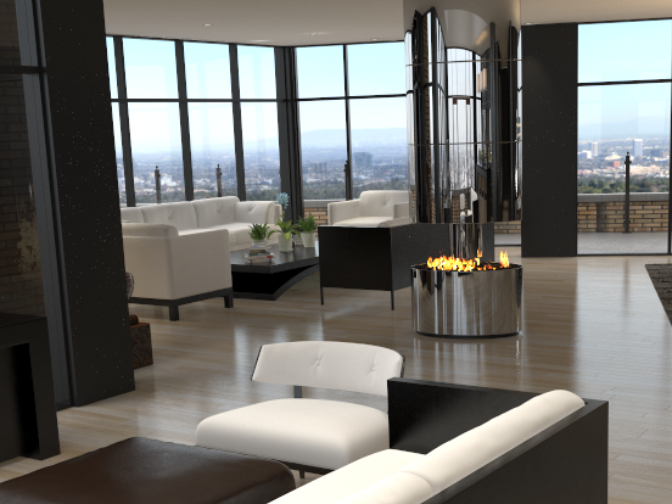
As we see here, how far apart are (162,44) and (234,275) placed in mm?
3343

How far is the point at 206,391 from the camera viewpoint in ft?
22.7

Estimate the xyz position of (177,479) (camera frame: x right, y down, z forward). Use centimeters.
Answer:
(-54, 78, 363)

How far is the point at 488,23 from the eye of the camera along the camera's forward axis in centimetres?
796

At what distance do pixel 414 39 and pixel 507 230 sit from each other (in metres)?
6.59

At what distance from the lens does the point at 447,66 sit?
8.04 meters

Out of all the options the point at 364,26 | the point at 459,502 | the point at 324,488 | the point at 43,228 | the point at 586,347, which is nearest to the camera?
the point at 459,502

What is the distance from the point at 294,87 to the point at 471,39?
702 centimetres

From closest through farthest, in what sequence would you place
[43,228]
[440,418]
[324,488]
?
[324,488] → [440,418] → [43,228]

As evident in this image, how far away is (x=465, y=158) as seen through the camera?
8077 millimetres

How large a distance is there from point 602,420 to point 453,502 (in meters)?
0.97

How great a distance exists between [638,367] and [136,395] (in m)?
3.31

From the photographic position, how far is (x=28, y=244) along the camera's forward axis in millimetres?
6440

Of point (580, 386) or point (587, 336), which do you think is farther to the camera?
point (587, 336)

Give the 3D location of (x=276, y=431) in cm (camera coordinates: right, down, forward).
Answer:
(-24, 73, 436)

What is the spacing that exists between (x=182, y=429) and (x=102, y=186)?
1683 mm

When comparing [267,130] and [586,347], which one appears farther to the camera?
[267,130]

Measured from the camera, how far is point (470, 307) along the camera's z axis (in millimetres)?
8198

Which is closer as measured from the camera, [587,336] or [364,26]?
[587,336]

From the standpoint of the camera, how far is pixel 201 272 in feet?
32.4

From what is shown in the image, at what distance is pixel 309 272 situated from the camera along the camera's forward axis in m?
11.0

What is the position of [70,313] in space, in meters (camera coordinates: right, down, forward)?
(-1.61, 0.38, 6.57)

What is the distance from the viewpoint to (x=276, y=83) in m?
14.7
